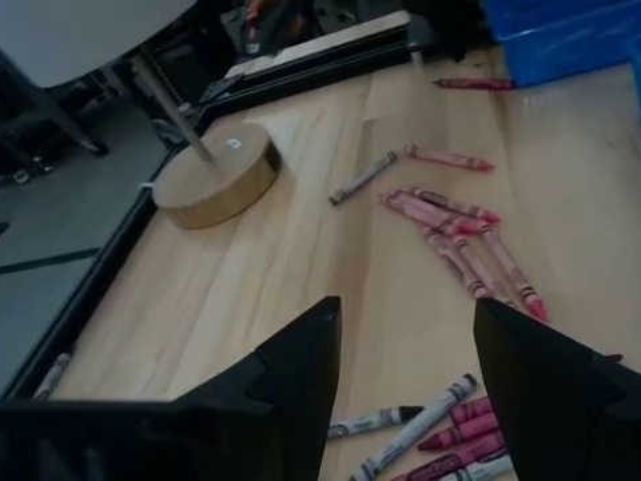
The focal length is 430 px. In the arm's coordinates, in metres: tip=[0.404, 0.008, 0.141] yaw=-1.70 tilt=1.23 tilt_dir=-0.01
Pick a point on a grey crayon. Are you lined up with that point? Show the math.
Grey crayon: pixel (386, 161)
Spot straight below the gripper: below the picture
Offset right in the picture ≈ -0.037 m
Offset up in the picture ≈ 0.287 m
Picture right, in the arm's axes = (cos(yaw), sin(yaw)) = (cos(-1.70), sin(-1.70)) = (-0.129, -0.992)
Picture up, in the arm's axes = (-sin(yaw), cos(yaw)) = (0.992, -0.129)
Move = offset right * picture right + offset up * picture up = -0.037 * (-0.129, -0.992) + 0.287 * (0.992, -0.129) = (0.289, 0.000) m
Target = tip + move = (0.404, 0.008) + (0.289, 0.000) = (0.693, 0.008) m
Distance to move = sqrt(0.289^2 + 0.000^2) = 0.289 m
Lined up (within 0.02 m)? 0.289 >= 0.02, so no
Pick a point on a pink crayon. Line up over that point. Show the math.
Pink crayon: pixel (469, 162)
Spot straight below the gripper: below the picture
Offset right in the picture ≈ 0.034 m
Offset up in the picture ≈ 0.245 m
Picture right, in the arm's axes = (cos(yaw), sin(yaw)) = (cos(-1.70), sin(-1.70)) = (-0.129, -0.992)
Picture up, in the arm's axes = (-sin(yaw), cos(yaw)) = (0.992, -0.129)
Move = offset right * picture right + offset up * picture up = 0.034 * (-0.129, -0.992) + 0.245 * (0.992, -0.129) = (0.239, -0.065) m
Target = tip + move = (0.404, 0.008) + (0.239, -0.065) = (0.643, -0.057) m
Distance to move = sqrt(0.239^2 + (-0.065)^2) = 0.248 m
Lined up to begin with (within 0.02 m)? 0.248 >= 0.02, so no
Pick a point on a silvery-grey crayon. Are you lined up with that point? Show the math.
Silvery-grey crayon: pixel (63, 361)
Spot straight below the gripper: below the picture
Offset right in the picture ≈ -0.331 m
Offset up in the picture ≈ 0.139 m
Picture right, in the arm's axes = (cos(yaw), sin(yaw)) = (cos(-1.70), sin(-1.70)) = (-0.129, -0.992)
Picture up, in the arm's axes = (-sin(yaw), cos(yaw)) = (0.992, -0.129)
Move = offset right * picture right + offset up * picture up = -0.331 * (-0.129, -0.992) + 0.139 * (0.992, -0.129) = (0.181, 0.310) m
Target = tip + move = (0.404, 0.008) + (0.181, 0.310) = (0.585, 0.318) m
Distance to move = sqrt(0.181^2 + 0.310^2) = 0.359 m
Lined up (within 0.02 m)? 0.359 >= 0.02, so no
